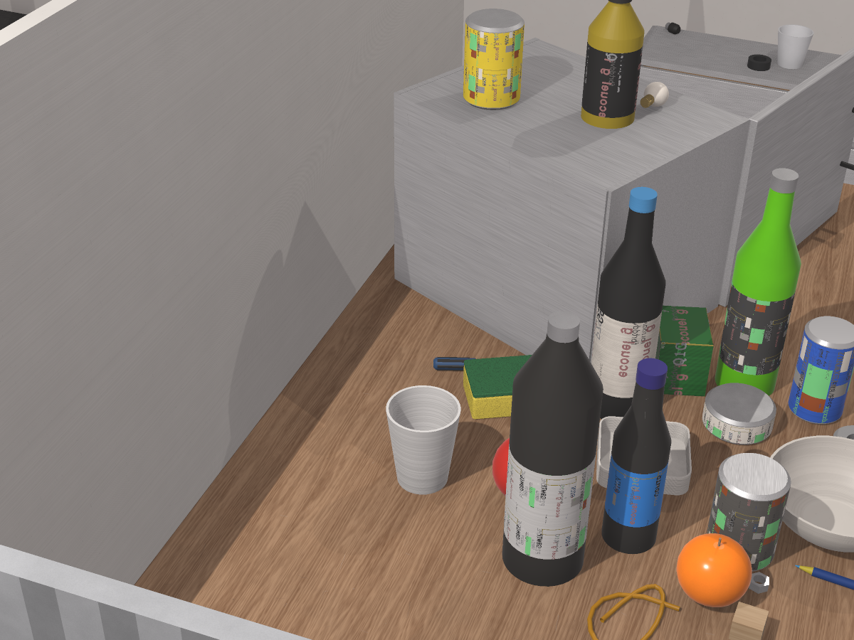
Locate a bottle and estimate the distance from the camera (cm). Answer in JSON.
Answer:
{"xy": [551, 458], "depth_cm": 123.7}

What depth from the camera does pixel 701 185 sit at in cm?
159.5

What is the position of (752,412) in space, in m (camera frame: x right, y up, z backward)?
(0.391, -0.111, -1.526)

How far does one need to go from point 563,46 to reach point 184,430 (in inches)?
104.82

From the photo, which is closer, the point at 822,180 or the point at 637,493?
the point at 637,493

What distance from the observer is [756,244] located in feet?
4.93

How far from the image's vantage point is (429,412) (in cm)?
146.4

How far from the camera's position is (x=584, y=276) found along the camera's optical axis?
153.6 cm

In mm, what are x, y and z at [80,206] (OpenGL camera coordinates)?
(-323, 106, -1185)

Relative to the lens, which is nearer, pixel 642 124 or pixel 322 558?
pixel 322 558

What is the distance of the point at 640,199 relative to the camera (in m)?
1.41

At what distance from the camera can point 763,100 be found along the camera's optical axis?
2.88 metres

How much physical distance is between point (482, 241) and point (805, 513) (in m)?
0.53

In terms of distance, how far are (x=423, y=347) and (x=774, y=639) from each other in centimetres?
61.0

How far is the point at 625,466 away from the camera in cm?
131.6

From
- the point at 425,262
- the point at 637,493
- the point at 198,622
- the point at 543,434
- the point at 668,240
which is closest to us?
the point at 198,622

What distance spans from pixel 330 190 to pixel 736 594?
0.80m

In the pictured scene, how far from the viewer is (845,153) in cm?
192.0
